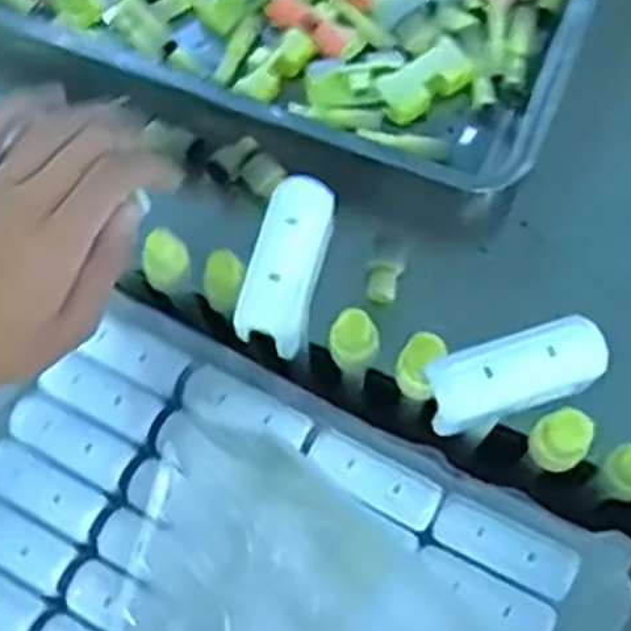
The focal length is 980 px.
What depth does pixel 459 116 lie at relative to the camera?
30.02 inches

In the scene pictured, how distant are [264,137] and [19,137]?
300 mm

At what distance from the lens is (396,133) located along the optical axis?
75.5cm

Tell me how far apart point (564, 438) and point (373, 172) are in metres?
0.29

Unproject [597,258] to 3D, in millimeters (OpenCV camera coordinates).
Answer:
(210, -44, 746)

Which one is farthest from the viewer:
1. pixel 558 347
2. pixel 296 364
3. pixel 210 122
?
pixel 210 122

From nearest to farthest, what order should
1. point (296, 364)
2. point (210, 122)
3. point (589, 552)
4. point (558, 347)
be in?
point (558, 347) < point (589, 552) < point (296, 364) < point (210, 122)

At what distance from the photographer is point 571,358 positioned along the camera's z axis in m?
0.43

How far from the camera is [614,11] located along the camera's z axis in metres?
1.03

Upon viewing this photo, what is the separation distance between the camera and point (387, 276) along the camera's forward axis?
0.70 m

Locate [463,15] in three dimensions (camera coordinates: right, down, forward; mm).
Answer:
(118, -241, 781)

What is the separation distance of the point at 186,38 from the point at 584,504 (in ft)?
1.52

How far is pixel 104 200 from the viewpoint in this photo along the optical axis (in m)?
0.45

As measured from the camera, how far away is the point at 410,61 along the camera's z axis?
751 mm

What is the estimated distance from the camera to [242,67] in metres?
0.76

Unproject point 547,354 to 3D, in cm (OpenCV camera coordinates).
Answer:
(9.8, 1.6, 42.5)

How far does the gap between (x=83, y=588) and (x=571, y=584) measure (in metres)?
0.26

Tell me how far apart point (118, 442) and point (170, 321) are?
0.261 feet

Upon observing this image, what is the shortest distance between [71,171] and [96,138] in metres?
0.02

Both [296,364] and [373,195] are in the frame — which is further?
[373,195]

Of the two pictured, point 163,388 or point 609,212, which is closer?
point 163,388

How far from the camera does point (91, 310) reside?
46.0cm

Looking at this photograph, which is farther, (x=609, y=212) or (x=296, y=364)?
(x=609, y=212)
